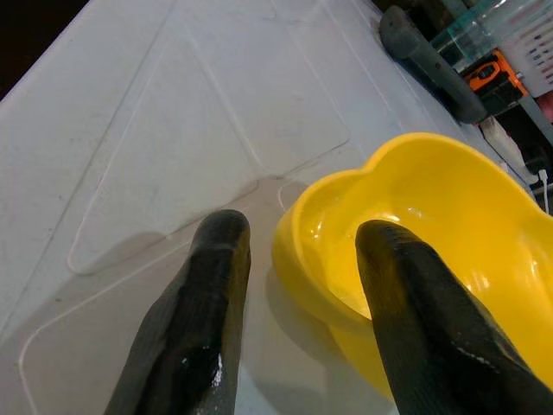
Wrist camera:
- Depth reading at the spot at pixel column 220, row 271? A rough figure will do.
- 70 mm
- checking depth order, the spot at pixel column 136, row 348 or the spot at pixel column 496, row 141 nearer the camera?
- the spot at pixel column 136, row 348
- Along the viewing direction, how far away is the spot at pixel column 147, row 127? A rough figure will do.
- 137 mm
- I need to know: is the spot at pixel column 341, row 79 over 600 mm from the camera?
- no
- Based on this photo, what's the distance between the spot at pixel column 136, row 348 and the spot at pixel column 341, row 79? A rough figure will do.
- 278 mm
